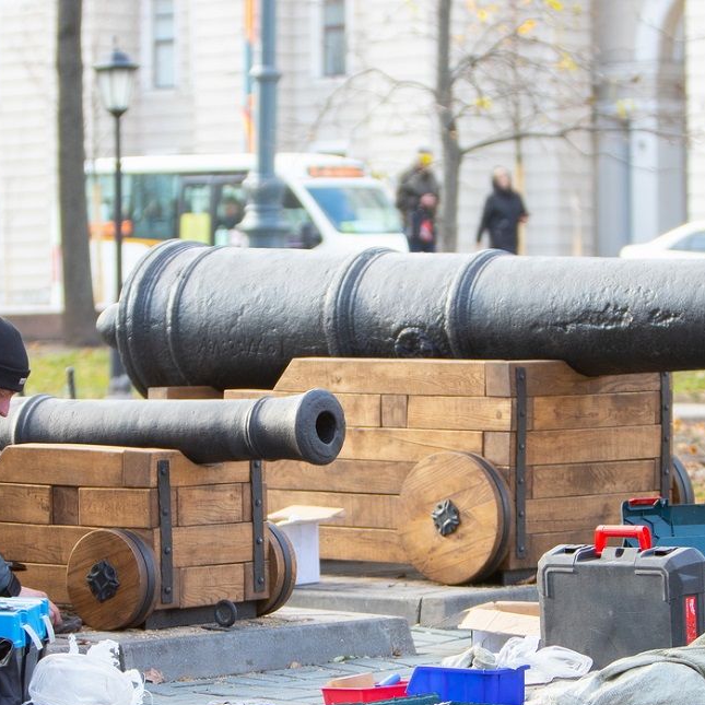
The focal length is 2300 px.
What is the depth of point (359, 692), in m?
7.172
